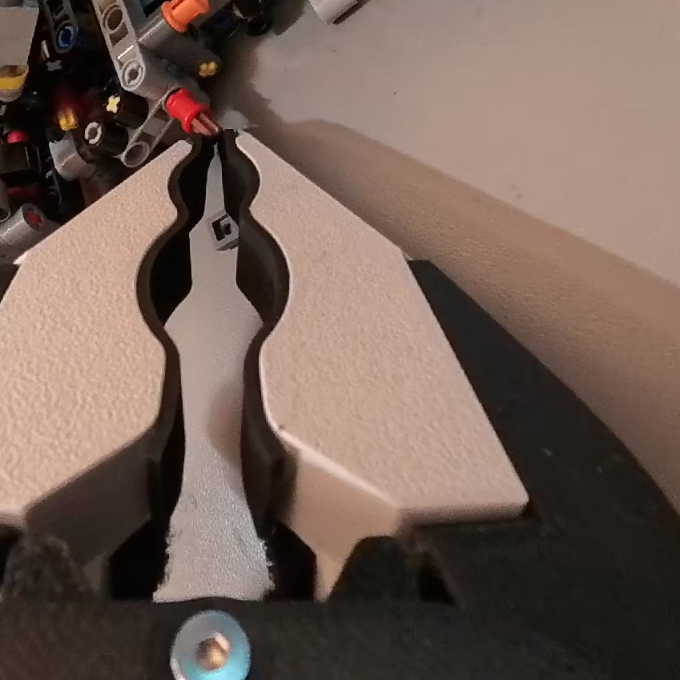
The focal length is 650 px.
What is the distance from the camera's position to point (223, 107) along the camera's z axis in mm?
148

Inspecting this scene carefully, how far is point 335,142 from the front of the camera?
0.136m

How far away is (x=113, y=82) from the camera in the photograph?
0.133m

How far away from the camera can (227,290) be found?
0.149 m

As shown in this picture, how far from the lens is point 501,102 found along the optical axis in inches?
4.78

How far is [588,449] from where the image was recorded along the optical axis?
3.10 inches

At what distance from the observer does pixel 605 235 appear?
0.116 m
